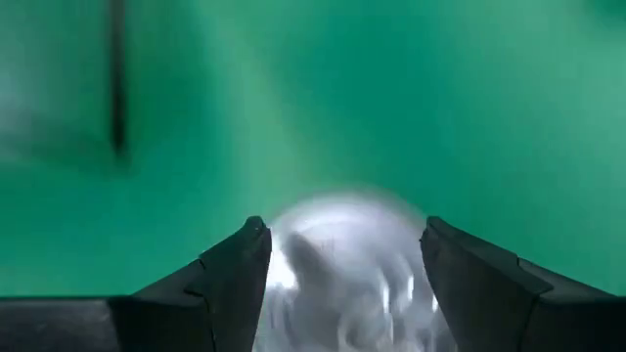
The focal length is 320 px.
camera to the point at (380,110) distance pls 17.0 cm
Camera-to-point at (202,62) range? 19.9 cm
Based on this photo, what's the distance between the point at (422,96) and the point at (202,62)? 13.5 cm
What's the range from the camera to the point at (351,72)? 17.9 cm
Report the depth value at the point at (512,330). 6.3 cm
Tell me the distance from the viewpoint to the point at (581,234). 13.9 cm
what is distance of the point at (353,201) to the camera 16.1 cm
